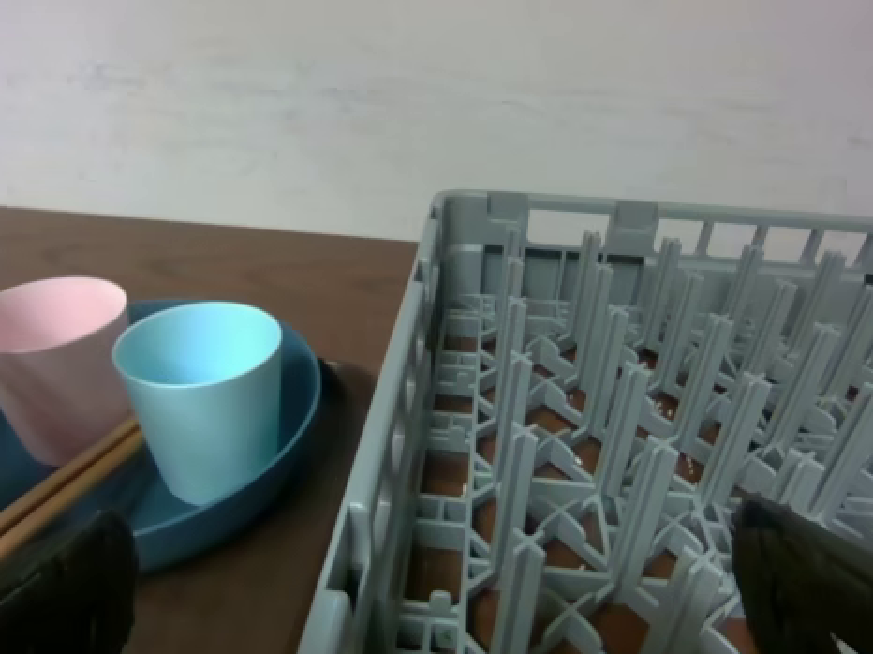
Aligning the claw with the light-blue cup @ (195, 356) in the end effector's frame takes 11.8 centimeters to the left and 7.0 centimeters down.
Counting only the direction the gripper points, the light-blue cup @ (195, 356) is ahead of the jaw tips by 20.8 centimeters.
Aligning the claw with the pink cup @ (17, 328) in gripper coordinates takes 21.3 centimeters to the left and 5.7 centimeters down.
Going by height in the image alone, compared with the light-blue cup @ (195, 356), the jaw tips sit lower.
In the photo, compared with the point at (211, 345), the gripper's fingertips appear lower.
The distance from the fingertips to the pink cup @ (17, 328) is 30.8 centimeters.
